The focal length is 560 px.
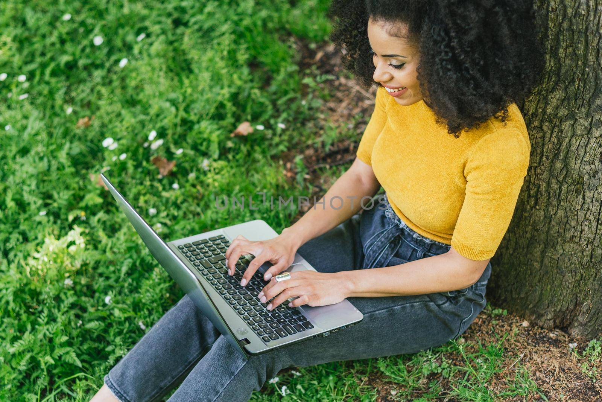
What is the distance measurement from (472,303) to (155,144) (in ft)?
6.69

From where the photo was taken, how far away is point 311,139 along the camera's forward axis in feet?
11.1

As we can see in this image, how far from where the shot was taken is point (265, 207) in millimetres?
2924

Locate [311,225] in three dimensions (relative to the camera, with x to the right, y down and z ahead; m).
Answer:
(0.04, 0.10, 2.21)

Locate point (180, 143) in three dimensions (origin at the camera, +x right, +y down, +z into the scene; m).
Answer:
(-0.72, -0.34, 3.35)

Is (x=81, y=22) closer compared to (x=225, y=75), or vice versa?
(x=225, y=75)

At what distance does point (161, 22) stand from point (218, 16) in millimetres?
495

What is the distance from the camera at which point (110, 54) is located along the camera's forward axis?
4191mm

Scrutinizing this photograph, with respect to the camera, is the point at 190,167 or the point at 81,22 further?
the point at 81,22

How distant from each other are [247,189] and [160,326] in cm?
115

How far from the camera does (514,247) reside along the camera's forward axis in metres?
2.16

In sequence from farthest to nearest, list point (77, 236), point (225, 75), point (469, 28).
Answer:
point (225, 75) > point (77, 236) > point (469, 28)

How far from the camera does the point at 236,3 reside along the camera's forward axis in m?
4.14

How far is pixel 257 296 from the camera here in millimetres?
1940

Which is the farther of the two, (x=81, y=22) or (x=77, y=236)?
(x=81, y=22)

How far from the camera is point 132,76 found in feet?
12.5

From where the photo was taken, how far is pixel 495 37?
1.51 meters

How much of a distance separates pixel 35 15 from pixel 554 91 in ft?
13.5

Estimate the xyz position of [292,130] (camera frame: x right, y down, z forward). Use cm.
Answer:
(-5, -44, 348)

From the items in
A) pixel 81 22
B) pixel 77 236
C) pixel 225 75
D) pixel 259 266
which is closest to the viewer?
pixel 259 266

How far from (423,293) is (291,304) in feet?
1.48

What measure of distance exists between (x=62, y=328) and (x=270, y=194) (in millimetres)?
1201

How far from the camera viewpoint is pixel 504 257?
2.22m
